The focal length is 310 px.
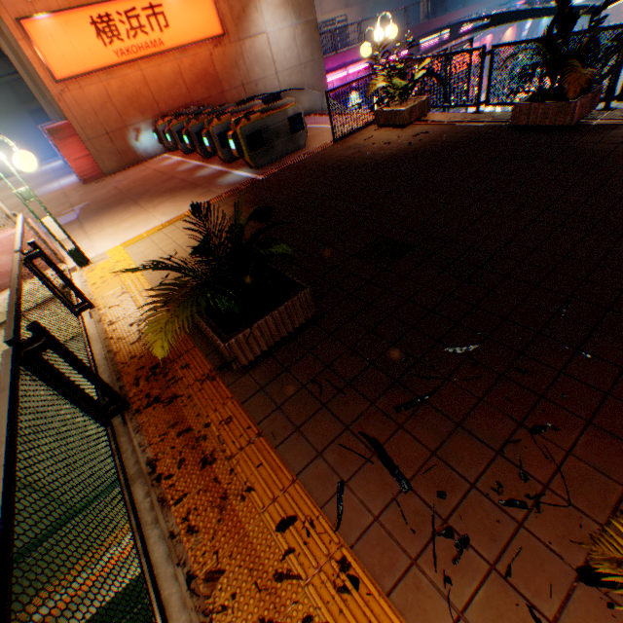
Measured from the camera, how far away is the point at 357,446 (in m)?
2.34

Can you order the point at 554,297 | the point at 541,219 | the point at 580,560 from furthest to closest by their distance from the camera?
the point at 541,219, the point at 554,297, the point at 580,560

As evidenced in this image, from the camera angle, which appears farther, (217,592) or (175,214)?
(175,214)

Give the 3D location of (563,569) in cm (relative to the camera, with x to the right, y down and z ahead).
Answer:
(131, 135, 163)

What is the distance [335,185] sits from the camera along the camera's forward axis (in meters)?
6.30

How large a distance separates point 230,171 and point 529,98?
23.5 feet

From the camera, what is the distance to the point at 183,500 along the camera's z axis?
92.0 inches

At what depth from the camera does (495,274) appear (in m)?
3.35

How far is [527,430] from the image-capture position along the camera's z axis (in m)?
2.15

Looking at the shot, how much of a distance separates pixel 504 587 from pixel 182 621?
187cm

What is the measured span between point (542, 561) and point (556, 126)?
697 centimetres

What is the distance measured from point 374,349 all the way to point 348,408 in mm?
656

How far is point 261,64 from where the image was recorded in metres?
14.5

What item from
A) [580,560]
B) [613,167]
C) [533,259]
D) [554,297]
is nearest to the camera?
[580,560]

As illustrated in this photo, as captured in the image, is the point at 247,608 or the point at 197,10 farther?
the point at 197,10

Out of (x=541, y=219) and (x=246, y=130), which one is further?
(x=246, y=130)

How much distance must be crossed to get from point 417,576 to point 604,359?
2.10 metres

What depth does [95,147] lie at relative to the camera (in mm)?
12102

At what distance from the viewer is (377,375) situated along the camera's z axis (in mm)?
2766

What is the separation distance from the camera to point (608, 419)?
6.86ft

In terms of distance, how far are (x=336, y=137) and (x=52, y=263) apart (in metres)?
6.96

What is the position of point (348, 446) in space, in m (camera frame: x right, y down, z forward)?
(0.28, 1.02, 2.36)

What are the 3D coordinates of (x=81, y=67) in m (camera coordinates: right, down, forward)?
(-8.02, -8.49, 10.85)
